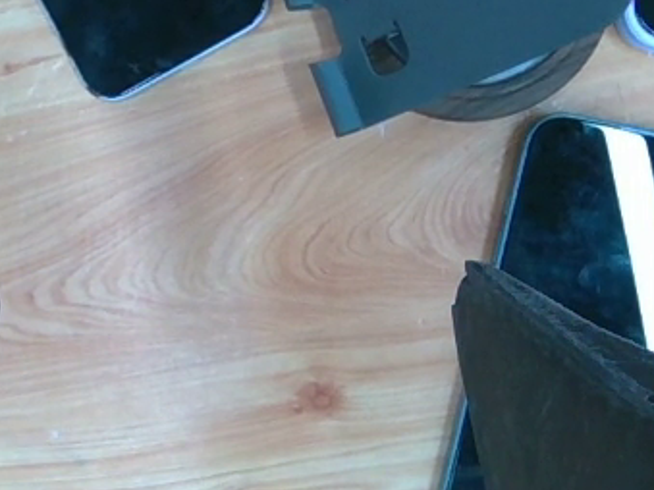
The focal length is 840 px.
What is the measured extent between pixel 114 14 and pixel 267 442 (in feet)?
0.52

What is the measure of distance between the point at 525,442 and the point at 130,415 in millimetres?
202

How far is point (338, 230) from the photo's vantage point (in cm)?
29.0

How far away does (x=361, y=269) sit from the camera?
0.29 metres

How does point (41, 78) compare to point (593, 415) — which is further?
point (41, 78)

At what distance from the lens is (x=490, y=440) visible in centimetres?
13.6

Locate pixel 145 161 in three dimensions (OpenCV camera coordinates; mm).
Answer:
(-64, -29, 285)

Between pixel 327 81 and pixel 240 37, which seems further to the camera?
pixel 240 37

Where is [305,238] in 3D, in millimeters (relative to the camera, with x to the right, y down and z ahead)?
(-8, -3, 290)

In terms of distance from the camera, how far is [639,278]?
28.8cm

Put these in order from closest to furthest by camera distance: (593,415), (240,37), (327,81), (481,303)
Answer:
(593,415) → (481,303) → (327,81) → (240,37)

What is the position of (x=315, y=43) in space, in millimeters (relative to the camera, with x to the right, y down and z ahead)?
(-5, -69, 283)

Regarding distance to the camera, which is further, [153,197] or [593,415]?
[153,197]

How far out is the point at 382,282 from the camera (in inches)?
11.52

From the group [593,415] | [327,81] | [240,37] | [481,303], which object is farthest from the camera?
[240,37]

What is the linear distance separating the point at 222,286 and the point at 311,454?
0.07m

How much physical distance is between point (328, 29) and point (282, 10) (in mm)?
17

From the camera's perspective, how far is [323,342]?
0.29 m

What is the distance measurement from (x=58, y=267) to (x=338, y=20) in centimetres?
12.9

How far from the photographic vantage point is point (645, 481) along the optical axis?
9.0 centimetres

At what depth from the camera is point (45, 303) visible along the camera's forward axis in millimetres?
289

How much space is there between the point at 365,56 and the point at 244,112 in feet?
0.16

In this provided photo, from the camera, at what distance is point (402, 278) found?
0.29 m
